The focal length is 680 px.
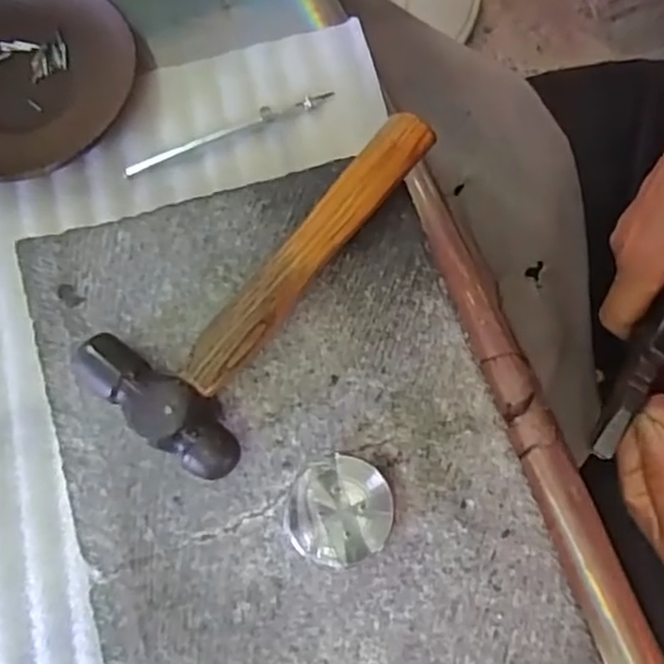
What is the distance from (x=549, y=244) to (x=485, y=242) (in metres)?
0.035

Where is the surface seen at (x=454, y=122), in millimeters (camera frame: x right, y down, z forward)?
(78, -132, 416)

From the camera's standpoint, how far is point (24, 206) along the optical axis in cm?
33.4

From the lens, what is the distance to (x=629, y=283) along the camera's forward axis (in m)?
0.342

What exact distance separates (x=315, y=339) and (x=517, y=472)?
0.087 metres

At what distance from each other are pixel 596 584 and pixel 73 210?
0.292 m

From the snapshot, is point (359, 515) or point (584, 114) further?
point (584, 114)

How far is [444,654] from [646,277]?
210 millimetres

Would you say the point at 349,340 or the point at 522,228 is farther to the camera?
the point at 522,228

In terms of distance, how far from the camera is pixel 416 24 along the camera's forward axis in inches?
19.17

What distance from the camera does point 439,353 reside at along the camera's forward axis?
0.251m

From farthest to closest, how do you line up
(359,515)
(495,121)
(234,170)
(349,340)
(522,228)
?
(495,121) → (522,228) → (234,170) → (349,340) → (359,515)

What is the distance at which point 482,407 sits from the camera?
24.6 cm

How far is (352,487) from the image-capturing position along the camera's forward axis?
22.1 centimetres

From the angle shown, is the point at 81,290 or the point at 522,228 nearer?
the point at 81,290

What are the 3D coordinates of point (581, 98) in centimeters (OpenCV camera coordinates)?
(17.3, -16.2, 44.9)

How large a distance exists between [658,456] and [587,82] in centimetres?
27.4

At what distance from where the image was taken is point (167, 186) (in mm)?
337

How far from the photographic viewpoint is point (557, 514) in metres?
0.293

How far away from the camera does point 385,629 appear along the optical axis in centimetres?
23.0

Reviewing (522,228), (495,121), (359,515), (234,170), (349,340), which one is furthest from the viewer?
(495,121)

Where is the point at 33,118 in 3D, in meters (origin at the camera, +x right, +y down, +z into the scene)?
(-0.147, -0.107, 0.342)

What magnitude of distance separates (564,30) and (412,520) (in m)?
0.974
